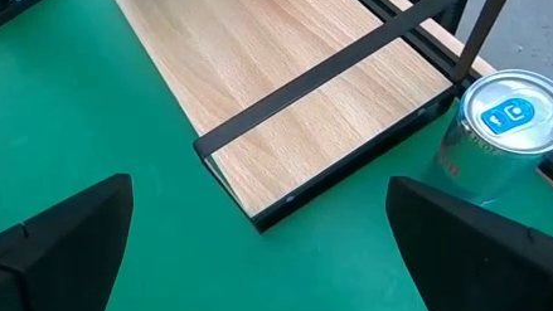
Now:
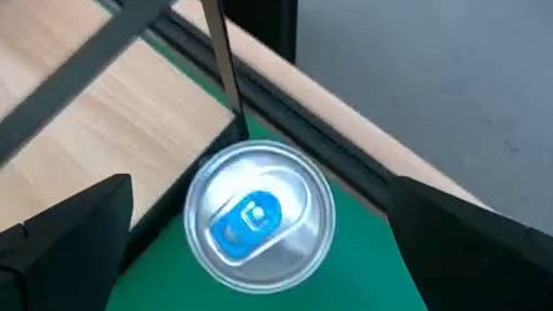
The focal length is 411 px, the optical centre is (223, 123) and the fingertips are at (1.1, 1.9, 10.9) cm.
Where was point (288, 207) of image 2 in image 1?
[539, 111]
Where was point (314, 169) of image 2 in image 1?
out of view
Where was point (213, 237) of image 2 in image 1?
[482, 119]
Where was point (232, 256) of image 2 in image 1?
[494, 131]
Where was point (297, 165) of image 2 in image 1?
[546, 91]
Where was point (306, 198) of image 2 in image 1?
out of view
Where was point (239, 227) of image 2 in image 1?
[502, 116]
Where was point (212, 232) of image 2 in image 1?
[481, 117]
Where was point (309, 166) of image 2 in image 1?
out of view
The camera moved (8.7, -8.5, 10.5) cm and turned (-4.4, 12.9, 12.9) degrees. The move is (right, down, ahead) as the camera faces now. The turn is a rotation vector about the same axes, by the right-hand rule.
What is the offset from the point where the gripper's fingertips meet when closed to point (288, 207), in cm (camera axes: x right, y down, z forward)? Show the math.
Same point in image 1: (539, 111)
Lens distortion: small
With the camera's turn undone = (539, 111) rotated by (4.4, -12.9, -12.9) degrees = (402, 30)
Parallax in y = 30 - 207 = -177 px
Pixels from centre = 30 - 123 = -93 px
Depth = (focal length × move down - pixels from centre × move ahead) / parallax = (411 × (-8.5) - (-93) × 10.5) / (-177) = (-3493.5 - (-976.5)) / (-177) = -2517 / (-177) = 14.2 cm
Right of the camera = (x - centre x) × depth / focal length = (288 - 223) × 14.2 / 411 = 2.2 cm
Down from the camera = (y - centre y) × depth / focal length = (207 - 123) × 14.2 / 411 = 2.9 cm
From the fingertips = (right, down, depth) - fingertips = (2.2, 2.9, 14.2) - (1.1, 1.9, 10.9) = (1.1, 1.0, 3.3) cm
Is that point where the fingertips would close? no
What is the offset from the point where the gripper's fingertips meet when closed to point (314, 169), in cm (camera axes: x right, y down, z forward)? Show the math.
Same point in image 1: out of view, so can't triangulate
Estimated depth ≈ 14.5 cm
Right of the camera = (x - centre x) × depth / focal length = (314 - 223) × 14.5 / 411 = 3.2 cm
Down from the camera = (y - centre y) × depth / focal length = (169 - 123) × 14.5 / 411 = 1.6 cm
From the fingertips = (right, down, depth) - fingertips = (3.2, 1.6, 14.5) - (1.1, 1.9, 10.9) = (2.1, -0.3, 3.6) cm
Is that point where the fingertips would close? no
